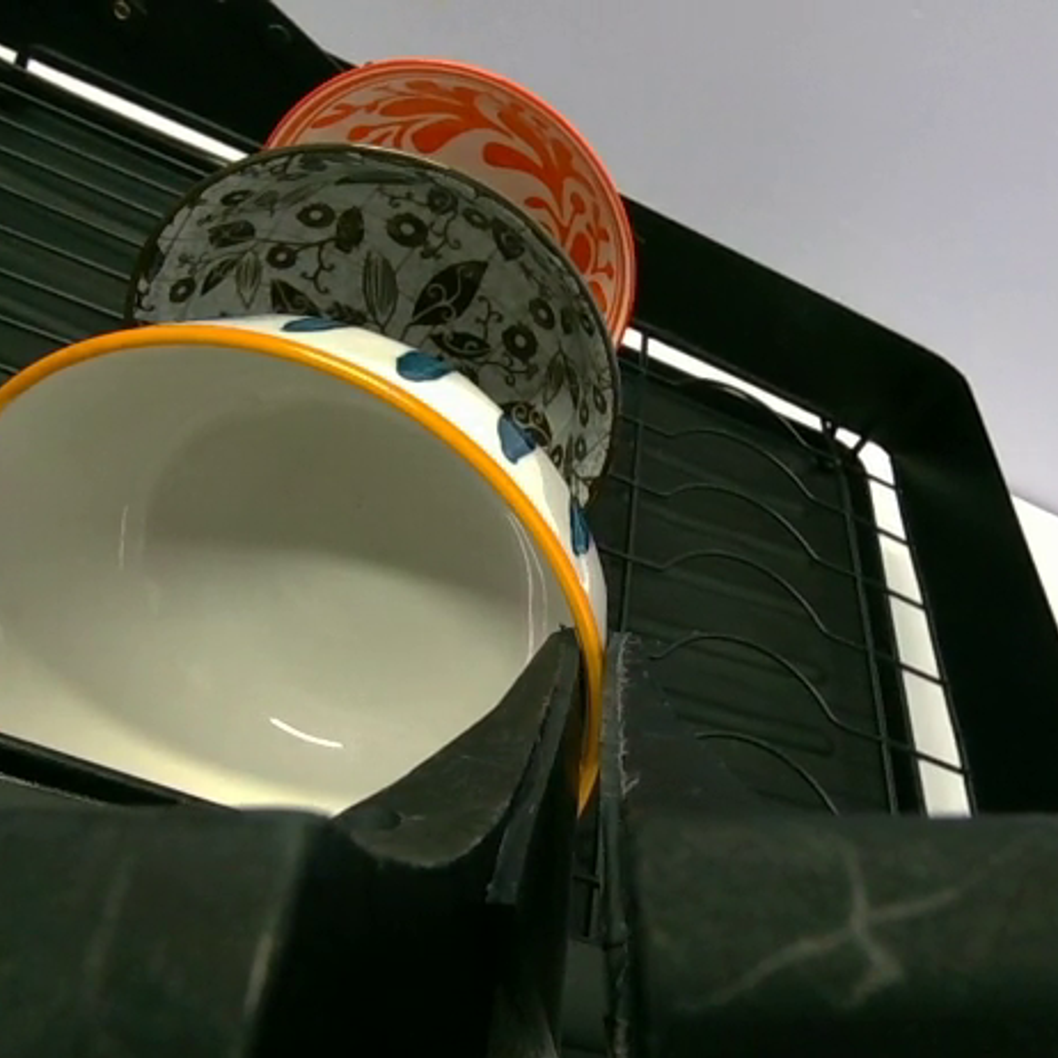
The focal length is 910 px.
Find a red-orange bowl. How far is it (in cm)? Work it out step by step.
Pixel: (461, 115)
Edge pixels: (329, 81), (632, 247)
Span in pixels = √((632 − 329)² + (247 − 81)²) = 345 px
True span ≈ 9.3 cm
Distance from the camera = focal length × true span ÷ span in pixels = 910 × 9.3 ÷ 345 = 24.5 cm
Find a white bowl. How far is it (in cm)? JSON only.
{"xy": [248, 559], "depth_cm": 17.5}
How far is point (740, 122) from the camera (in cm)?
43.1
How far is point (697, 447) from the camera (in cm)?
38.5
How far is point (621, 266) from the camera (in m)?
0.27
